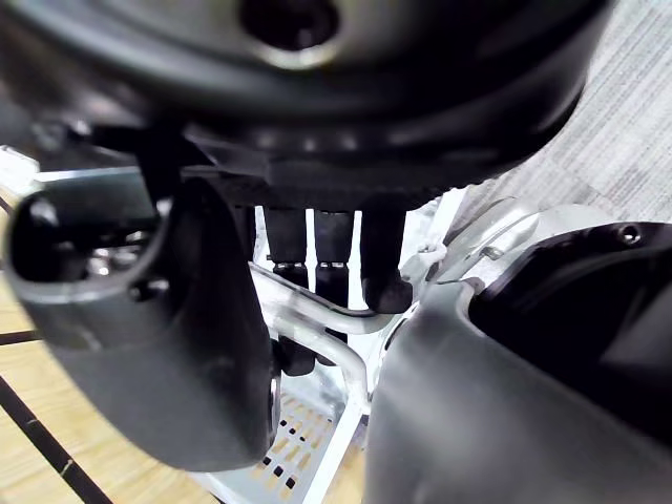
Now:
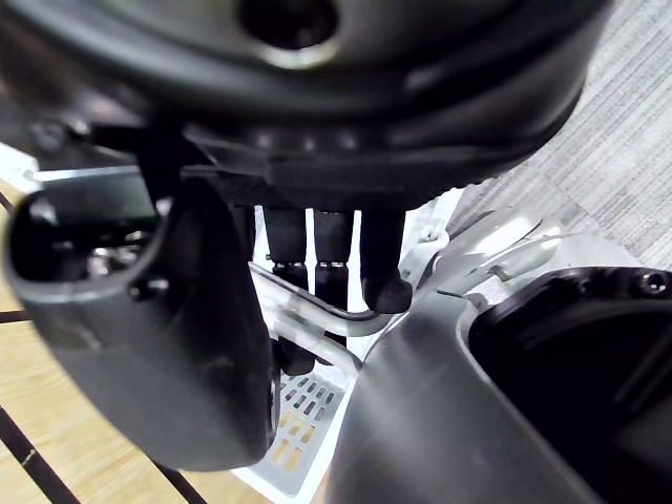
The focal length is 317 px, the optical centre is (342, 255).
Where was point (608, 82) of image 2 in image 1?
[605, 63]
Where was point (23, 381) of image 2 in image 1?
[57, 393]
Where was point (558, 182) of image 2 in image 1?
[566, 165]
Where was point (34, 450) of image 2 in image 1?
[71, 460]
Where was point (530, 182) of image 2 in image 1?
[538, 168]
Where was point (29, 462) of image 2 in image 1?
[68, 472]
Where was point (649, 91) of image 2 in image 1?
[648, 68]
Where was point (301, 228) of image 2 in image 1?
on the gripper
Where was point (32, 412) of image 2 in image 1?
[67, 422]
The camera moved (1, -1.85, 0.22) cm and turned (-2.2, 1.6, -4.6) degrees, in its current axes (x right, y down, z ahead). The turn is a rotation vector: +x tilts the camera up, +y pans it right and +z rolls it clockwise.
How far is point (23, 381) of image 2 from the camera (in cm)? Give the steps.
Same point in image 1: (57, 393)
Lens distortion: small
Corrected for the turn = (57, 393) rotated by (2.2, -1.6, 4.6) degrees = (35, 358)
Parallax in y = 358 - 381 = -23 px
Pixels from centre = 358 - 255 = 103 px
Depth = (focal length × move down - pixels from centre × move ahead) / parallax = (317 × (-1.85) - 103 × 0.22) / (-23) = (-586.45 - 22.66) / (-23) = -609.11 / (-23) = 26.5 cm
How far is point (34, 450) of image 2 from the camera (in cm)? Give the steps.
Same point in image 1: (71, 460)
Lens distortion: too large to triangulate
Depth by eye ≈ 22.8 cm
